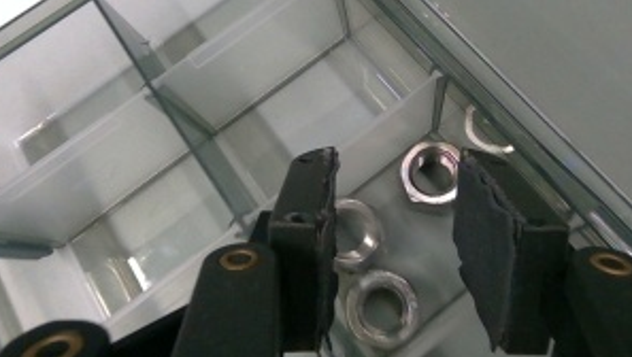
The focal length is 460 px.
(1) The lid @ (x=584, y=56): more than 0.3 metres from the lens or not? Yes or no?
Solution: no
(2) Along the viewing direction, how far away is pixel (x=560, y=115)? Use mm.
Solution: 146 millimetres
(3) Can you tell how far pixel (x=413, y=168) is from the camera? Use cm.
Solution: 14.7 centimetres
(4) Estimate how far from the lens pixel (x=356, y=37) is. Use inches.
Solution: 6.5 inches
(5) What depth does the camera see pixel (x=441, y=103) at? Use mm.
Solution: 132 millimetres
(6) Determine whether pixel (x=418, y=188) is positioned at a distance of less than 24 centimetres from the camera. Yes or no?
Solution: yes
